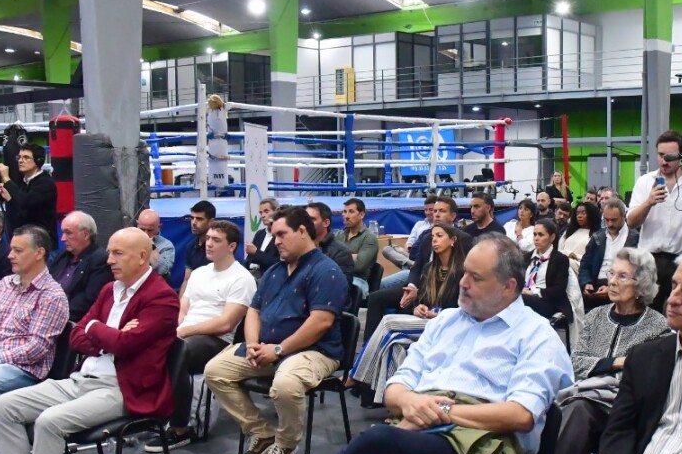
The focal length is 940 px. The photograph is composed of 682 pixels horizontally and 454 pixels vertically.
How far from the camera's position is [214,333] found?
4875mm

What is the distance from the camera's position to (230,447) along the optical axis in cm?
486

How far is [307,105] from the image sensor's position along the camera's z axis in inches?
817

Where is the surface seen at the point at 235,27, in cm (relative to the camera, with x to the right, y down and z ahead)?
(-247, -481, 2408)

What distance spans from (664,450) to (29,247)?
2930 mm

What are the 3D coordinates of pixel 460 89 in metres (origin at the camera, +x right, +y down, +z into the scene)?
(2.26, -2.58, 17.77)

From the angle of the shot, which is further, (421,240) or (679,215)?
(421,240)

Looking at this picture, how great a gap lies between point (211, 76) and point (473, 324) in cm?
1733

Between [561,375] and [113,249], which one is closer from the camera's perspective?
[561,375]

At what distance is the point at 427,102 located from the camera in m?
18.2

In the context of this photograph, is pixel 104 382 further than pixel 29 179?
No

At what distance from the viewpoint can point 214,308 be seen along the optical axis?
4951 millimetres

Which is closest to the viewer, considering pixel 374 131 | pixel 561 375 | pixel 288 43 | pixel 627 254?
pixel 561 375

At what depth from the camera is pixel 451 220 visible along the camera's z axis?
6.19 meters

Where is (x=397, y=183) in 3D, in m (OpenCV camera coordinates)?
(0.76, -0.57, 12.47)

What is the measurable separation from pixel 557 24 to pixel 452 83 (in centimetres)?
228

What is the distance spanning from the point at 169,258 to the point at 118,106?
162 centimetres

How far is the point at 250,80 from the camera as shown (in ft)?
64.8

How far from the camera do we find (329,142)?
17.4 meters

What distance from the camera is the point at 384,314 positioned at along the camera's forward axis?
533cm

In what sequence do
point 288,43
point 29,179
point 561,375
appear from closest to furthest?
point 561,375 → point 29,179 → point 288,43

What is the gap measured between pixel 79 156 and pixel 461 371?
17.2 ft

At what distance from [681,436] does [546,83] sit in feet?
50.8
